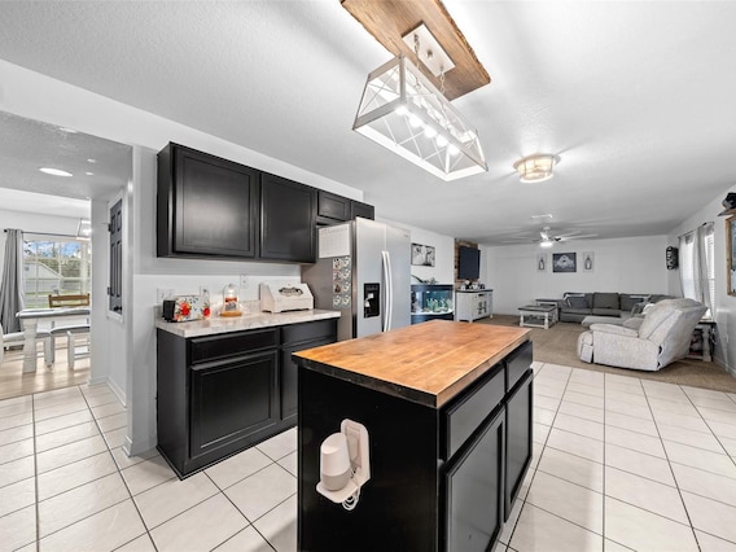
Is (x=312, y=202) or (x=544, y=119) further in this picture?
(x=312, y=202)

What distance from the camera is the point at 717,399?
2941 millimetres

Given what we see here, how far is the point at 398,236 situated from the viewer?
324 centimetres

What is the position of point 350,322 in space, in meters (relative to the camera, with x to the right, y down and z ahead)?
(-0.15, 0.42, 2.73)

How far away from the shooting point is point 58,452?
7.08 ft

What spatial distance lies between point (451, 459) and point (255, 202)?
7.63 ft

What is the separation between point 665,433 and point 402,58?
130 inches

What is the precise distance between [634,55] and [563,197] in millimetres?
3070

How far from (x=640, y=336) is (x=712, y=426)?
169 centimetres

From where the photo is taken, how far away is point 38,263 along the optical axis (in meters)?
5.72

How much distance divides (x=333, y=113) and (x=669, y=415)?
3866 millimetres

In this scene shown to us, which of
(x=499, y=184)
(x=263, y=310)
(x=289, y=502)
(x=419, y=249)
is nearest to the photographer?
(x=289, y=502)

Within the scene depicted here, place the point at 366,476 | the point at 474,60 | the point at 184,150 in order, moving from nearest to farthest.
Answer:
the point at 366,476 < the point at 474,60 < the point at 184,150

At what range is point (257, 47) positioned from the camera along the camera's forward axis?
1532 millimetres

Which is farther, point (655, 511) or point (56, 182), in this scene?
point (56, 182)

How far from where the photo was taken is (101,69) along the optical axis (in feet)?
5.65

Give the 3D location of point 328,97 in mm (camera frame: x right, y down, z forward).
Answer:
(-251, -1158, 1948)

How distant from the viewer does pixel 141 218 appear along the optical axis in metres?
2.20

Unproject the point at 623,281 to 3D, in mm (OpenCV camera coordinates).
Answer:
(7257, 169, 8251)

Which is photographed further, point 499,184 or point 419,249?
point 419,249

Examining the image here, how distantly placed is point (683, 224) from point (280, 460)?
8.41 m

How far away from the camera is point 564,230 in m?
6.89

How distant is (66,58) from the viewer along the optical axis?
165cm
